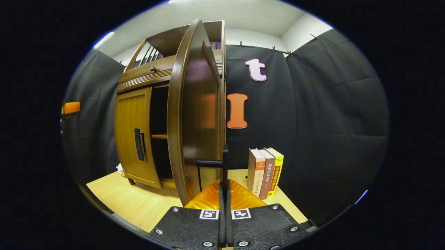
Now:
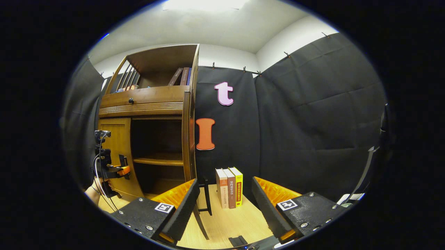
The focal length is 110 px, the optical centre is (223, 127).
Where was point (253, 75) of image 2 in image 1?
[284, 55]
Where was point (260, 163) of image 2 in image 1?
[294, 147]
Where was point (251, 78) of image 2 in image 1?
[282, 57]
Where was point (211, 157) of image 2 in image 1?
[243, 136]
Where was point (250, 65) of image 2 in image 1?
[278, 46]
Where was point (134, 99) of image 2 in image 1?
[157, 67]
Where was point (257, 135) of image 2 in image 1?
[293, 116]
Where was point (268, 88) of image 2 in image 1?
[302, 67]
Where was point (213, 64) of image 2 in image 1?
[240, 43]
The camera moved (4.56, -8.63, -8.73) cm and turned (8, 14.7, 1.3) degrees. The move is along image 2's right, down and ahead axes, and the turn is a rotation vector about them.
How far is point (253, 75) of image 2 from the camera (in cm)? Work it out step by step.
In image 1: (284, 55)
Lens distortion: too large to triangulate
Depth ≈ 127.4 cm
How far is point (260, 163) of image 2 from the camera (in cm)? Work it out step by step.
In image 1: (294, 147)
Lens distortion: too large to triangulate
Depth ≈ 101.0 cm
